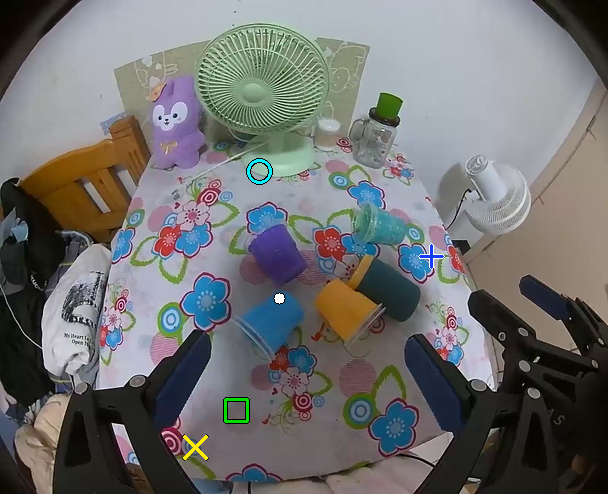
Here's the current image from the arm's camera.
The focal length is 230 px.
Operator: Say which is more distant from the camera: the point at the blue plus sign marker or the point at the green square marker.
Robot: the point at the blue plus sign marker
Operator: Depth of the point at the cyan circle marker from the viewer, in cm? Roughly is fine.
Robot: 47 centimeters from the camera.
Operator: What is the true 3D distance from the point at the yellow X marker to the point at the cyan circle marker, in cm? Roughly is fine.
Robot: Looks like 53 centimeters.
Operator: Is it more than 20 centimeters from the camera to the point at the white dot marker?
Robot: yes
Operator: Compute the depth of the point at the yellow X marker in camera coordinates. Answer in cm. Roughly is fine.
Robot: I'd estimate 23 centimeters.
